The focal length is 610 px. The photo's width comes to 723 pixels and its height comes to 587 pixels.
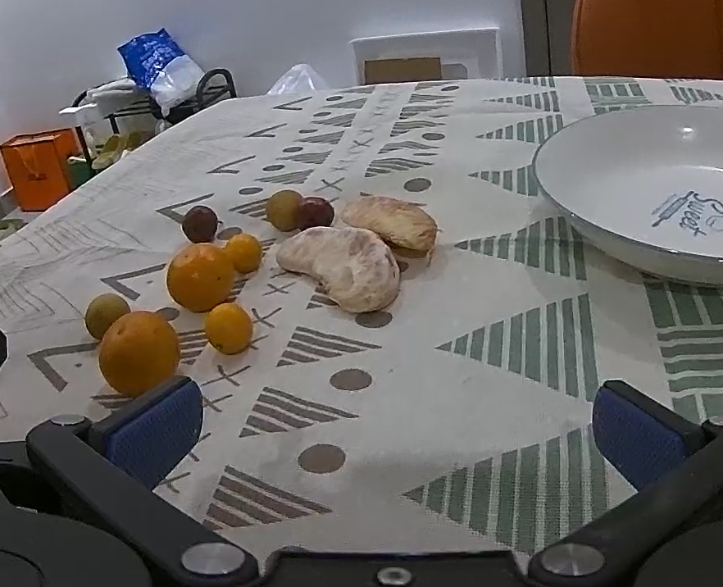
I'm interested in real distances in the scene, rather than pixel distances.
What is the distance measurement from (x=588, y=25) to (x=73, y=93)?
224.8 cm

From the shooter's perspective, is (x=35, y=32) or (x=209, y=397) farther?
(x=35, y=32)

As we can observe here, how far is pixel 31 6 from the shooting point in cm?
210.3

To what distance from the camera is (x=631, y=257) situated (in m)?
0.28

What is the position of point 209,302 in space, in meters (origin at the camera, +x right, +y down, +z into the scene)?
(-0.086, 0.006, 0.339)

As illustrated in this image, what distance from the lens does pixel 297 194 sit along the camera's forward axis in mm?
409

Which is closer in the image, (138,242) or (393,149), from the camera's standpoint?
(138,242)

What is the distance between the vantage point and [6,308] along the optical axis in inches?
15.21

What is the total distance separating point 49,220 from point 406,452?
41.6cm

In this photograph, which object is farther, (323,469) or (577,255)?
(577,255)

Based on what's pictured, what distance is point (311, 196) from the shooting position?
42.9 centimetres

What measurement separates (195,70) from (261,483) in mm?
2020

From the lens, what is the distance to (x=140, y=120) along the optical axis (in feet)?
7.05

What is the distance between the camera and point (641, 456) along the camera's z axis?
0.10 meters

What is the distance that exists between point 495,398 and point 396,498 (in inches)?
2.50

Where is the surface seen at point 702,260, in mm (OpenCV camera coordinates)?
(151, -12, 242)

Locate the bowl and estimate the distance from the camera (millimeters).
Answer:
(701, 191), 351 millimeters

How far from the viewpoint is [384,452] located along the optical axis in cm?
23.8
